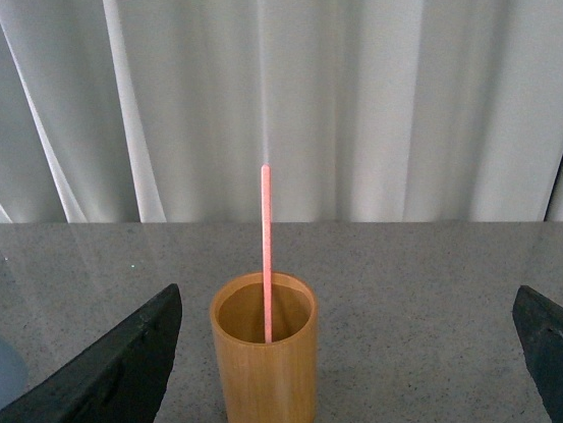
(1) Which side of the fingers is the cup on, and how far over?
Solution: Left 1.4 inches.
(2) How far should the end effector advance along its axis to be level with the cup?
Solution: 4.5 inches.
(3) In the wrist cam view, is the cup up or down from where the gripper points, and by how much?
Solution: Down 7.3 inches.
